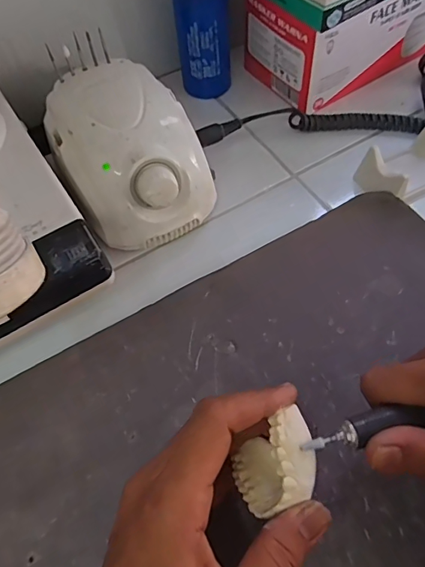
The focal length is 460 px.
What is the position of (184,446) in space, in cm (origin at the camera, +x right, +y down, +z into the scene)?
(-1.3, 7.5, 21.1)

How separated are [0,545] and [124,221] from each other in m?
0.222

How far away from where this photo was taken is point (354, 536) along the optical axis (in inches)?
10.32

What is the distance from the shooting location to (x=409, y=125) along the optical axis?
1.403ft

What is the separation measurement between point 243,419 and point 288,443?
0.089ft

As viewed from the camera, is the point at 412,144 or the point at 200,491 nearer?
the point at 200,491

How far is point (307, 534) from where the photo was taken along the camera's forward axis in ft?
0.708

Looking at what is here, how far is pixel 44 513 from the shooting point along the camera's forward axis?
279 mm

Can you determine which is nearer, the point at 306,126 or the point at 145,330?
the point at 145,330

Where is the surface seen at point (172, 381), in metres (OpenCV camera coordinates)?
(-0.027, 0.067, 0.317)

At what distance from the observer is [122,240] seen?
360mm

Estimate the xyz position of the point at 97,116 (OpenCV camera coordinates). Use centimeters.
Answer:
(-8.4, -12.2, 34.4)

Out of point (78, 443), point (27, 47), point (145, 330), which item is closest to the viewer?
point (78, 443)

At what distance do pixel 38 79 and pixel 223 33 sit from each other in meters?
0.174

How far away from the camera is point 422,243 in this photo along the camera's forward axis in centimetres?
35.3

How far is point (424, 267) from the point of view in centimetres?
34.4

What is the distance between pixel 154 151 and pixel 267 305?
0.456 ft

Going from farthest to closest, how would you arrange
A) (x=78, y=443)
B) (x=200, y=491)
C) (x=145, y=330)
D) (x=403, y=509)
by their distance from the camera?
(x=145, y=330) → (x=78, y=443) → (x=403, y=509) → (x=200, y=491)

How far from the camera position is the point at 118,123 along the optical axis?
339mm

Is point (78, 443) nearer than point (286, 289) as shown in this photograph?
Yes

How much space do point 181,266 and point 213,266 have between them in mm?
26

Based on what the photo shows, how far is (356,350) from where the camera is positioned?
1.053 ft

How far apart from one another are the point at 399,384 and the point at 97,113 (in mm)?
276
